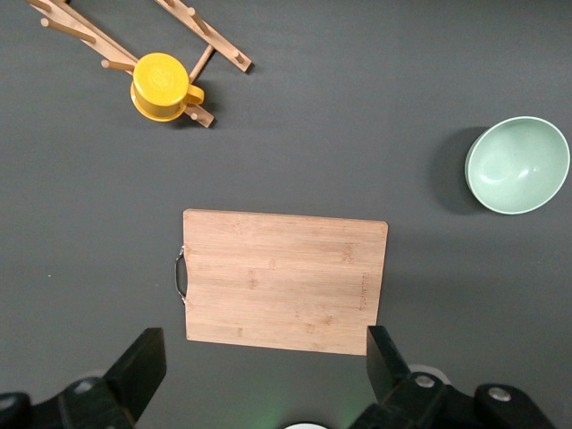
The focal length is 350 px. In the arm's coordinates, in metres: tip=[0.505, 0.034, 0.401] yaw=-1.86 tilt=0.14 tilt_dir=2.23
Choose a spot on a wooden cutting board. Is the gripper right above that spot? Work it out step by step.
Wooden cutting board: pixel (279, 281)
Going straight down, the gripper lands at: (302, 206)
Gap right in the image ≈ -0.039 m
Gap up in the image ≈ -0.124 m
Image right, in the arm's axes = (cos(yaw), sin(yaw)) = (cos(-1.86), sin(-1.86)) = (-0.285, -0.958)
Image up, in the arm's axes = (-sin(yaw), cos(yaw)) = (0.958, -0.285)
Move = gap right × image right + gap up × image up = -0.039 × (-0.285, -0.958) + (-0.124) × (0.958, -0.285) = (-0.108, 0.073) m
Target = tip + move = (0.505, 0.034) + (-0.108, 0.073) = (0.397, 0.107) m
Distance to move = √((-0.108)² + 0.073²) = 0.130 m
Lined up (within 0.02 m)? 0.130 ≥ 0.02, so no
